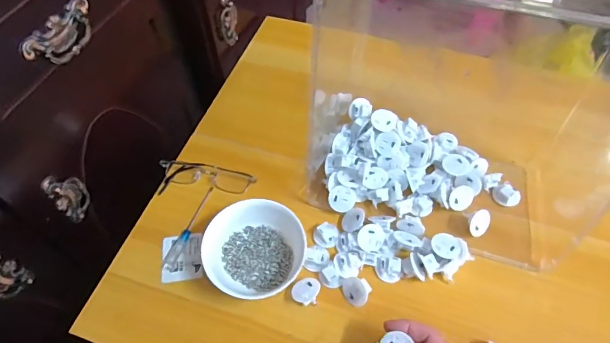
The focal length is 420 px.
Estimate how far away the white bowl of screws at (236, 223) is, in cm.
48.5
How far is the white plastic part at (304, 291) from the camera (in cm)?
47.3
